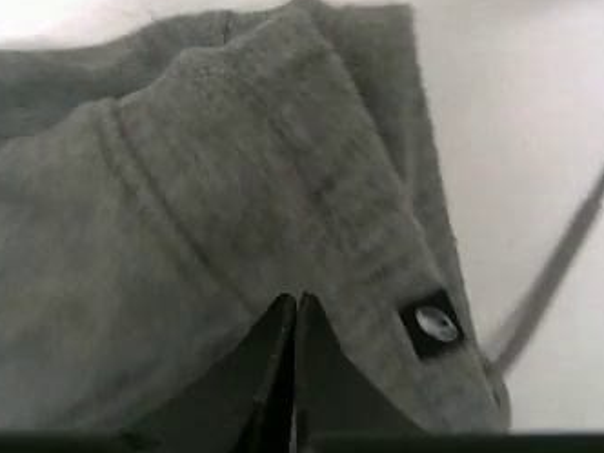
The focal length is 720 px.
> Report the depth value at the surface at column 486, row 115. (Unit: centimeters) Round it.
21 cm
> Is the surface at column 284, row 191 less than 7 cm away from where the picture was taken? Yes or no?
no
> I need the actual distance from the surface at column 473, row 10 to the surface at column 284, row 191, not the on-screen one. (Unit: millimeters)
79 mm
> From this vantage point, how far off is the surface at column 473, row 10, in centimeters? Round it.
19 cm
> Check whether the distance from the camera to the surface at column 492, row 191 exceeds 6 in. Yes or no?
yes
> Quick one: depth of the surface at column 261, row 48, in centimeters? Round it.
16 cm
